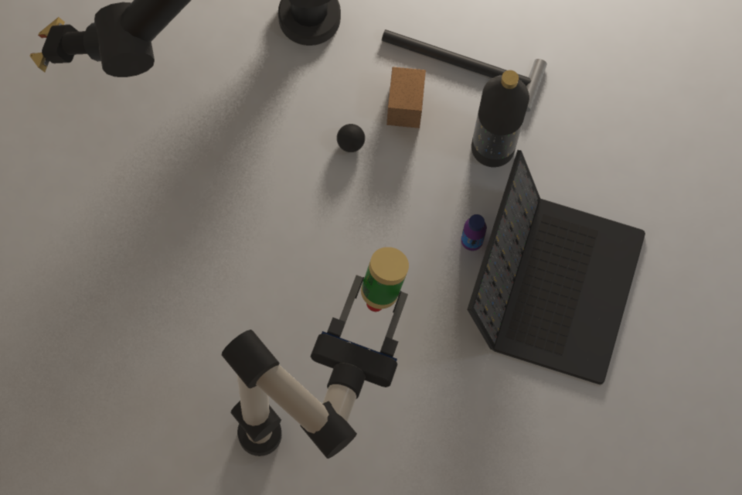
### Distance of the laptop near (553, 281) relative to the spot at (217, 250) in centimeters?
65 cm.

### Range to the laptop near (553, 281) in centimeters?
283 cm.

### Report the depth value at the bottle near (474, 233). Use centimeters.
279 cm.

### How far off is the spot at (395, 83) from the bottle near (474, 233) in centimeters?
35 cm.

### For the log: distance between the spot at (592, 221) and the spot at (512, 298) in centimeters?
23 cm.

### Tell me the distance between the spot at (593, 208) and the spot at (333, 16). Use centimeters.
65 cm.

